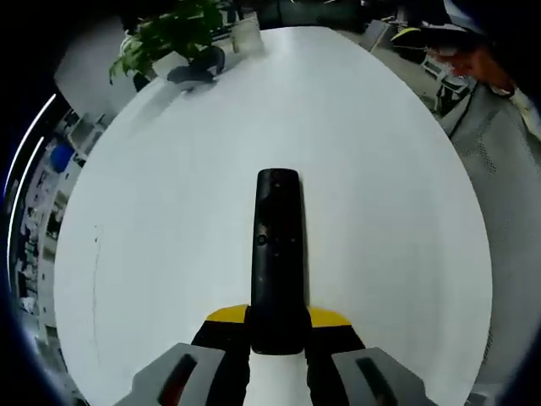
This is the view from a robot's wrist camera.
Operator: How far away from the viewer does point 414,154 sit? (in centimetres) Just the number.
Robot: 16
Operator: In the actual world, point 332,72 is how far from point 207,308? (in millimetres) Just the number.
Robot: 431
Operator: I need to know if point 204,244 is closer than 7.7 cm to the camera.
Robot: no
